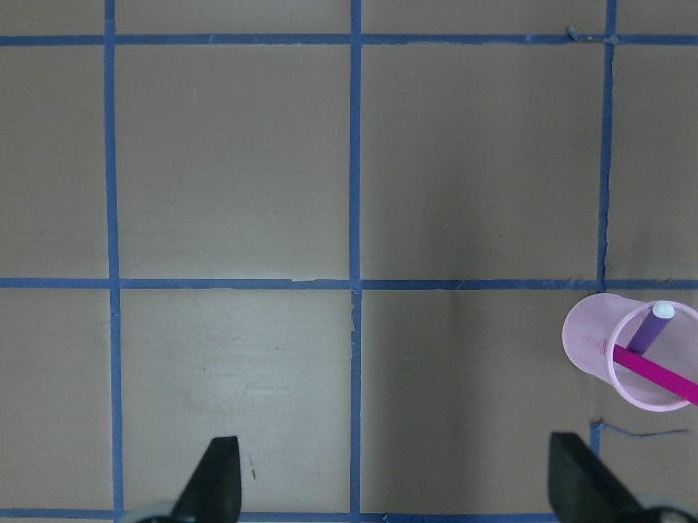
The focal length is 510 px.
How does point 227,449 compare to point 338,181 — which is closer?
point 227,449

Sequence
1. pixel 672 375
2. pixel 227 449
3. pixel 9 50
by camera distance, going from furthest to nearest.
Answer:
pixel 9 50
pixel 672 375
pixel 227 449

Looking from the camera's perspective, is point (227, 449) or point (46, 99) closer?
point (227, 449)

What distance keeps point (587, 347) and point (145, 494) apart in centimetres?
45.5

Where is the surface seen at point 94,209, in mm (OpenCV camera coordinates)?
(-255, -53, 501)

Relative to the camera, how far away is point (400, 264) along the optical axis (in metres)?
0.50

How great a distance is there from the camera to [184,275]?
1.652 ft

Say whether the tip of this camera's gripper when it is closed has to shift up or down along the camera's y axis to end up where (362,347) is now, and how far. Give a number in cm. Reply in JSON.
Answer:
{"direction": "down", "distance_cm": 2.6}

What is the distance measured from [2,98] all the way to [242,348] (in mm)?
342

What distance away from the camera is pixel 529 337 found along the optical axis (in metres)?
0.50

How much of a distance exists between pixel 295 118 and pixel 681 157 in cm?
37.9

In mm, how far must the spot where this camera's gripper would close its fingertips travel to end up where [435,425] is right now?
372

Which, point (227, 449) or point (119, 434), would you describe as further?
point (119, 434)

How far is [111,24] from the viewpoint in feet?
1.61

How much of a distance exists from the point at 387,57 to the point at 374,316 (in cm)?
25.4

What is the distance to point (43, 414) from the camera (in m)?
0.51

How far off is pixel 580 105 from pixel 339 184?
246 mm

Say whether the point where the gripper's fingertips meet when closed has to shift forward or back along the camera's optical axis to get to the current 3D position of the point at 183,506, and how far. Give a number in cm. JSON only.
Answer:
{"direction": "back", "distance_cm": 5.0}

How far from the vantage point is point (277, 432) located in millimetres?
511

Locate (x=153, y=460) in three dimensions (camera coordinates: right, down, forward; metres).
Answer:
(-0.202, 0.201, 0.514)

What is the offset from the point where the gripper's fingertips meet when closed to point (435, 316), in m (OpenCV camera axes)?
(0.071, -0.005, 0.343)

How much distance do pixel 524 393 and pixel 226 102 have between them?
41.2 centimetres

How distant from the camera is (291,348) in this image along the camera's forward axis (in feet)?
1.66

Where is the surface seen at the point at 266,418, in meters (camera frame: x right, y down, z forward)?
(-0.086, 0.157, 0.511)

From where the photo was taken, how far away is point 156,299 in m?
0.51

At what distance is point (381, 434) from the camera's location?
0.51 metres

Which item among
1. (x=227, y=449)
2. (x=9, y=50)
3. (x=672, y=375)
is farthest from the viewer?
(x=9, y=50)
